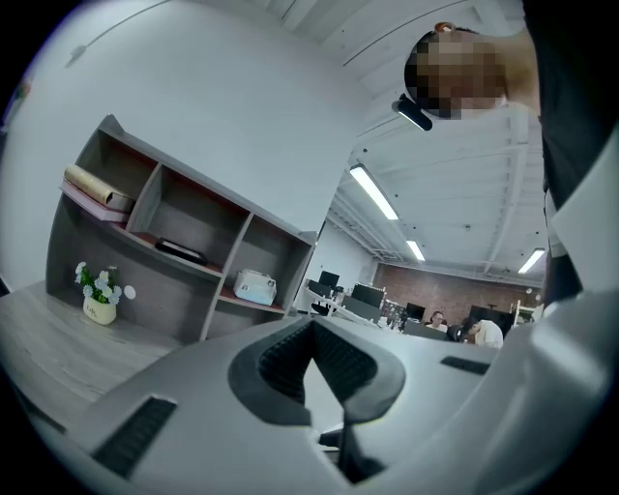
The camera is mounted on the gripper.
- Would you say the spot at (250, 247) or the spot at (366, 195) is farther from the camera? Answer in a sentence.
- Between the spot at (366, 195) and the spot at (250, 247), the one that lies farther from the camera is the spot at (366, 195).
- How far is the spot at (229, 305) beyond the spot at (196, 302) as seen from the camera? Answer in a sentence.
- Behind the spot at (196, 302), at a greater camera distance, sits the spot at (229, 305), by 73 mm.
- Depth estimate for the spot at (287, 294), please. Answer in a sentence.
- The depth at the spot at (287, 294) is 540 mm.
